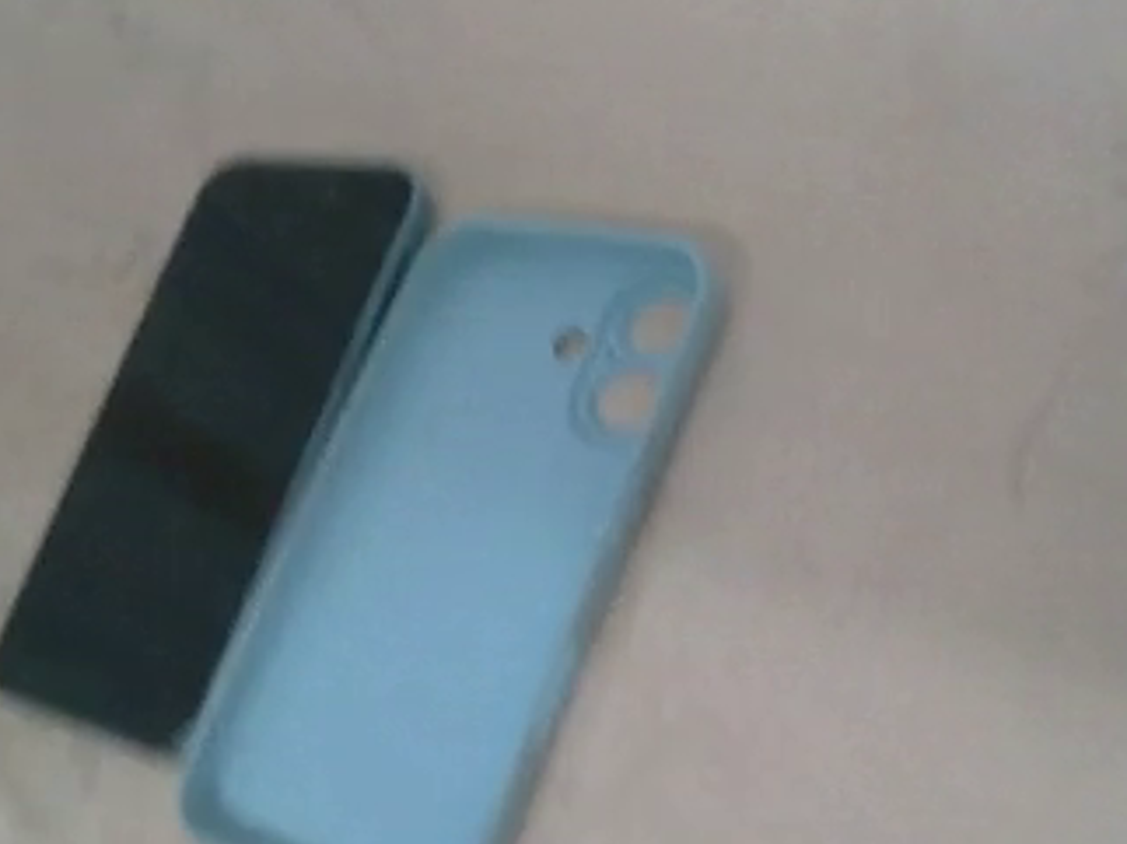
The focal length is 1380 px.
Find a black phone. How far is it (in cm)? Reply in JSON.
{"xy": [211, 443], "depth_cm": 31.9}
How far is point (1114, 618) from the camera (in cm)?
23.0
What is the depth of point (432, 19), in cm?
35.4
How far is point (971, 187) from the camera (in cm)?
27.1
